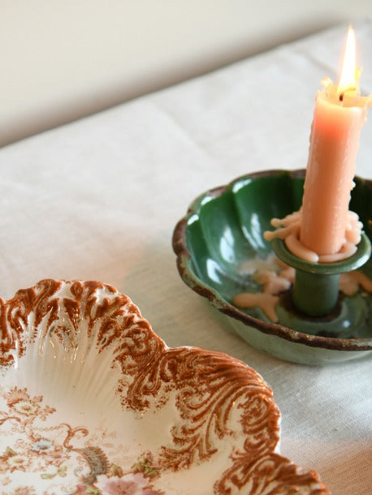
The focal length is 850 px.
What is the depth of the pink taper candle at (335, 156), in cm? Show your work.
Endpoints: (353, 30), (307, 250)
True size: about 15.5 cm
Apparent size = sqrt((353 - 307)^2 + (250 - 30)^2) = 225 px
Depth = focal length * true size / apparent size = 850 * 15.5 / 225 = 58.6 cm
